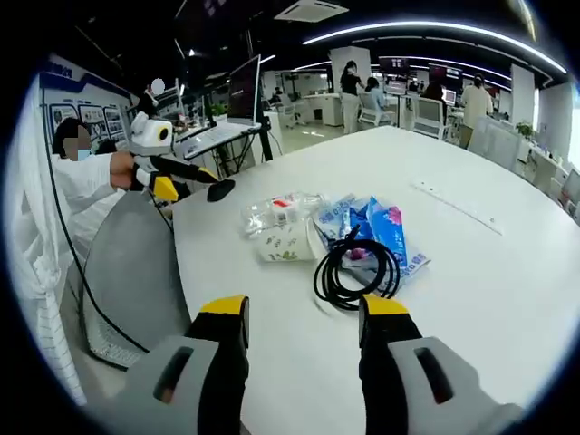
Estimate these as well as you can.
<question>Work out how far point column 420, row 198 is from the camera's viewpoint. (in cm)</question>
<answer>about 40 cm</answer>
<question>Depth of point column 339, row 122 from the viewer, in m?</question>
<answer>about 3.93 m</answer>
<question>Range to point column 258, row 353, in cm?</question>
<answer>about 19 cm</answer>
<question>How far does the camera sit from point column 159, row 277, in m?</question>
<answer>about 0.27 m</answer>
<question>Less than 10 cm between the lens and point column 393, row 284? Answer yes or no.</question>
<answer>no</answer>
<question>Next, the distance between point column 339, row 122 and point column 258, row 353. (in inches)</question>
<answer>about 175 in</answer>
